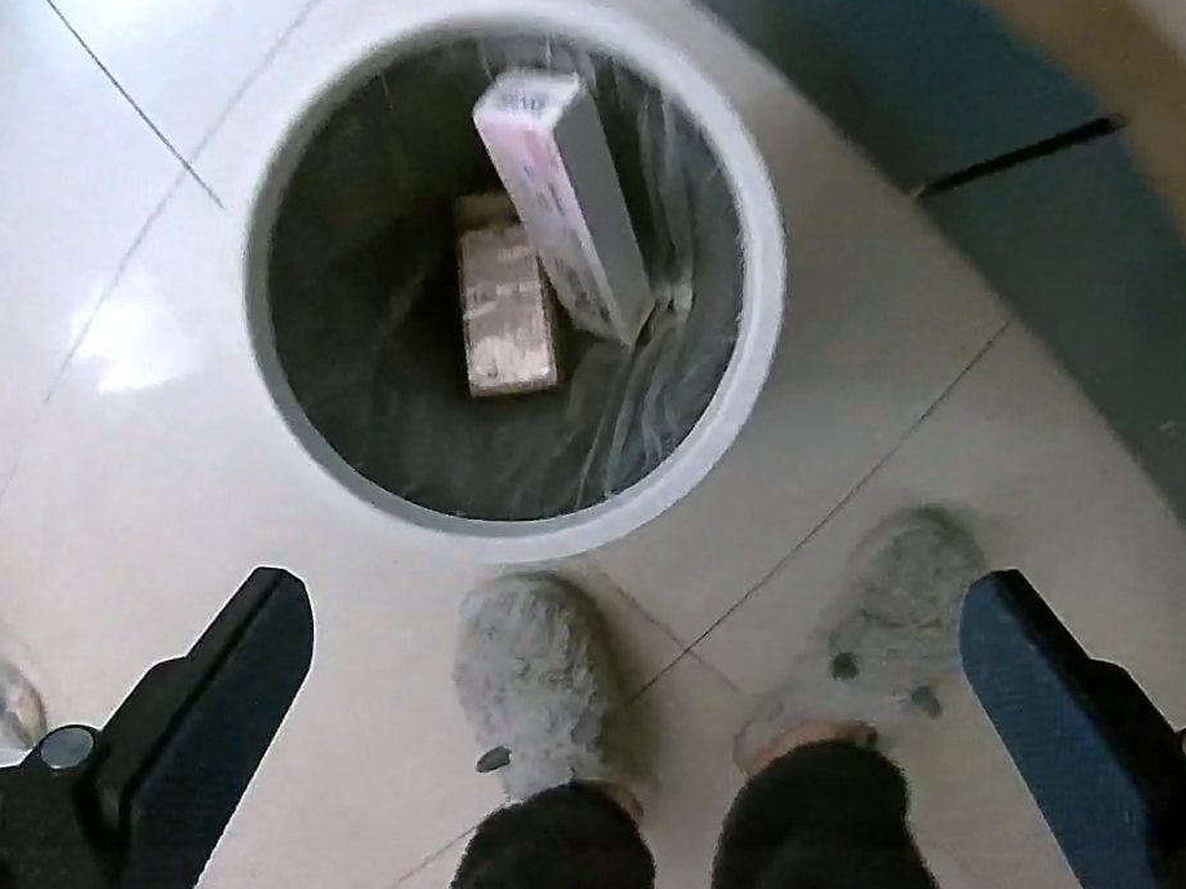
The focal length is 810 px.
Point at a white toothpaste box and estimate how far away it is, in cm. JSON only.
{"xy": [570, 204], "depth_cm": 38.7}
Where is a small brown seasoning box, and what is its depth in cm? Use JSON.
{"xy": [508, 314], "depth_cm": 47.8}
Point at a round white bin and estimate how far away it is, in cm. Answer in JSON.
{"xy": [745, 197], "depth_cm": 30.6}
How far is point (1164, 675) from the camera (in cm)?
57.1
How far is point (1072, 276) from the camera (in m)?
0.333
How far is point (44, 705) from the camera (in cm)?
66.1
